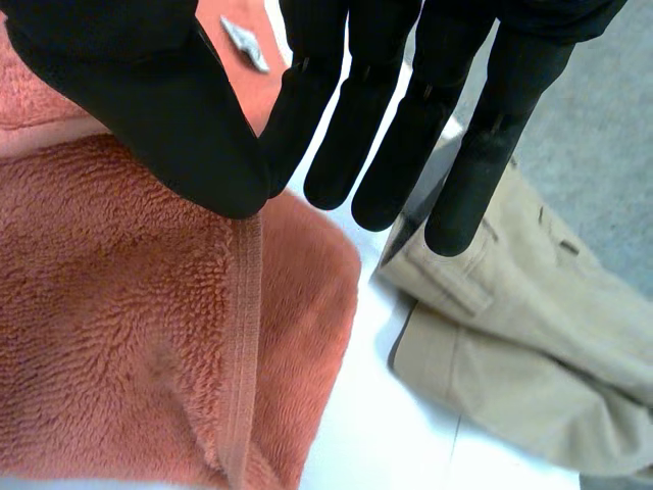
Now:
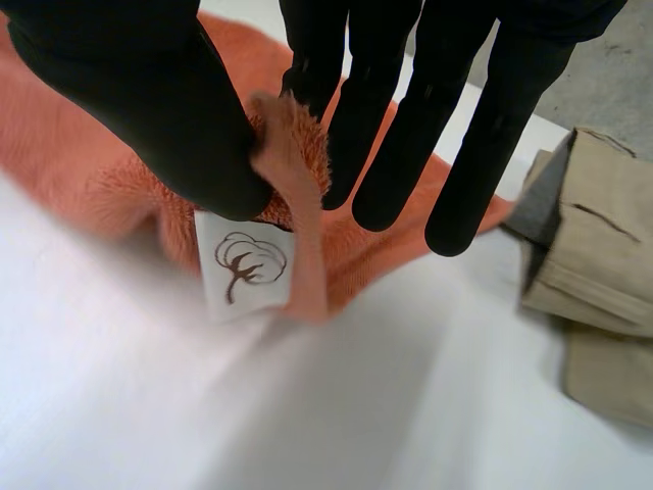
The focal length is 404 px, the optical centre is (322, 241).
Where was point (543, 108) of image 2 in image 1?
hidden
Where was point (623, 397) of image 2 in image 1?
[441, 380]
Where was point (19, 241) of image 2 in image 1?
out of view
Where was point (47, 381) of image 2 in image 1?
out of view
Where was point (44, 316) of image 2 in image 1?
out of view
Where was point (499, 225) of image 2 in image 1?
hidden
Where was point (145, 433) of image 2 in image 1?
out of view
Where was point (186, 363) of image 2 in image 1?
out of view
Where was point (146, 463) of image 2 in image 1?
out of view
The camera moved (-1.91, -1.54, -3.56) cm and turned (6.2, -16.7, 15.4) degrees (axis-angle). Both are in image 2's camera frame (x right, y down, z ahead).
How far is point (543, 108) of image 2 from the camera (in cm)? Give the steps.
In image 1: hidden, so can't triangulate
Depth ≈ 56.1 cm
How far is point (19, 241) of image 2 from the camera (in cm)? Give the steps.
In image 1: out of view, so can't triangulate
Depth ≈ 22.0 cm
